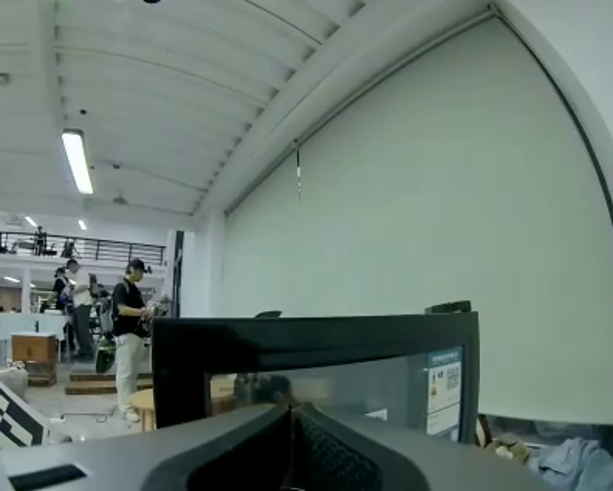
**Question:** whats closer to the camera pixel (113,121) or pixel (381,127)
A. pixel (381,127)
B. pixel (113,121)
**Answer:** A. pixel (381,127)

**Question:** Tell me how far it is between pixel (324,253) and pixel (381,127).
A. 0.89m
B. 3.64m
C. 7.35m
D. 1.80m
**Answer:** A. 0.89m

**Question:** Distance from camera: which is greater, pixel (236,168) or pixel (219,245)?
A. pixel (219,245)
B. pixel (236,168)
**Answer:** A. pixel (219,245)

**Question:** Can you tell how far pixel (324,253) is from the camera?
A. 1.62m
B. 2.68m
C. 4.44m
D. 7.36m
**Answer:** A. 1.62m

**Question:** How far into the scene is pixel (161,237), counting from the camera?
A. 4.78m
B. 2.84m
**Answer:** A. 4.78m

